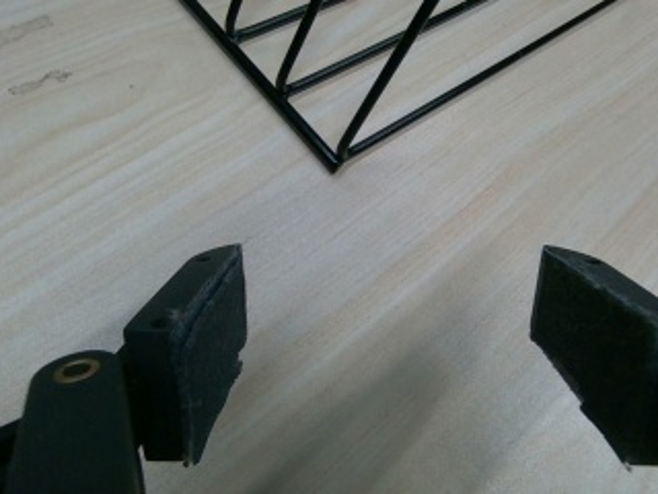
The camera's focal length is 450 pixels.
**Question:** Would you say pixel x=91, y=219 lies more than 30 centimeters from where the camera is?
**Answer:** no

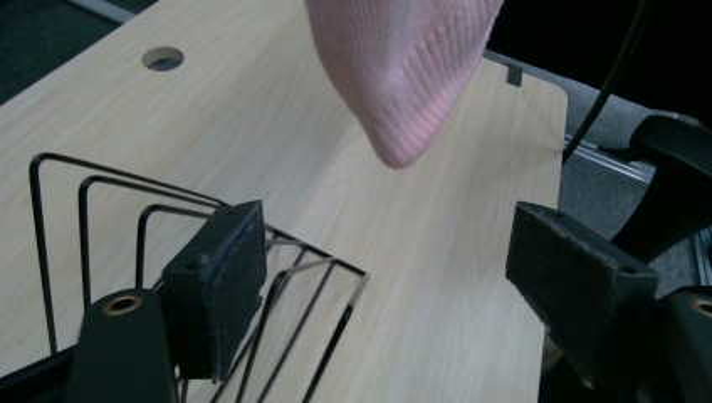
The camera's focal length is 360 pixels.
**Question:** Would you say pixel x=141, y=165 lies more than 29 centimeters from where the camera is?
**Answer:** yes

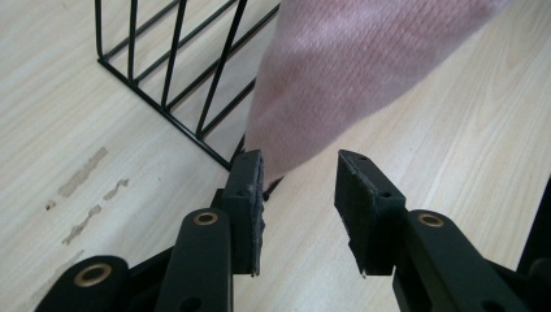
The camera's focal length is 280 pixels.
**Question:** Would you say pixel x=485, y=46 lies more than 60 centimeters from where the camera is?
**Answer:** no

